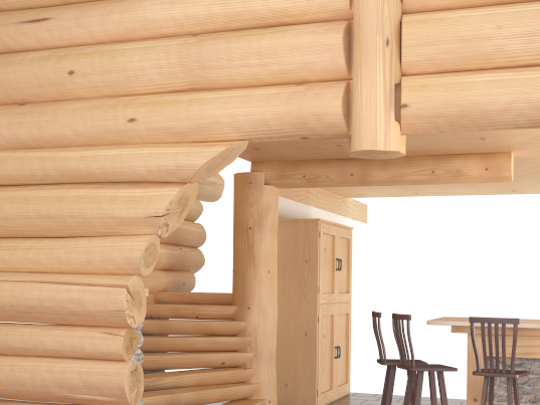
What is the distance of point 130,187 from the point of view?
7.75 metres

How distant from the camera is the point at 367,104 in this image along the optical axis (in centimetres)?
691

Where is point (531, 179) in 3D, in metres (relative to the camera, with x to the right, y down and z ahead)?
(3.52, -0.30, 12.42)

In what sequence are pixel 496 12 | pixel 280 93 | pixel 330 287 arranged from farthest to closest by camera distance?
pixel 330 287
pixel 280 93
pixel 496 12

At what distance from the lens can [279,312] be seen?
11.4 meters

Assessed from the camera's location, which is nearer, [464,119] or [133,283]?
[464,119]

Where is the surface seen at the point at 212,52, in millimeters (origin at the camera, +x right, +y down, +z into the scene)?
(-477, -1229, 7443)

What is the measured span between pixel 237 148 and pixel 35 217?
1986 millimetres

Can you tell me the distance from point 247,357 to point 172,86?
4.03 metres

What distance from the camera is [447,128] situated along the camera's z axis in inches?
272

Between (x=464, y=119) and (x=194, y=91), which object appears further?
(x=194, y=91)

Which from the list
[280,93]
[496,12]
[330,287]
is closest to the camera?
[496,12]

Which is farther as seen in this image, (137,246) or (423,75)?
(137,246)

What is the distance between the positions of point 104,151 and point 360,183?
145 inches

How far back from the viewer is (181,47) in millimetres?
7534

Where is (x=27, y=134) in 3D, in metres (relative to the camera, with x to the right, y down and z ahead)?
(-2.18, -0.62, 7.96)

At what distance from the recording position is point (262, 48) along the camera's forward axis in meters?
7.31

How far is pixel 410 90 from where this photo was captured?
22.7 ft

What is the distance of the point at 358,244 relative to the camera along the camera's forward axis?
16.2 m

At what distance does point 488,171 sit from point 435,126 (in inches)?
128

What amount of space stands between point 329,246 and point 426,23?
17.7 ft

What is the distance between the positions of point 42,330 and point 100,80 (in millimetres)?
2262

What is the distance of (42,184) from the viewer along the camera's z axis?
319 inches
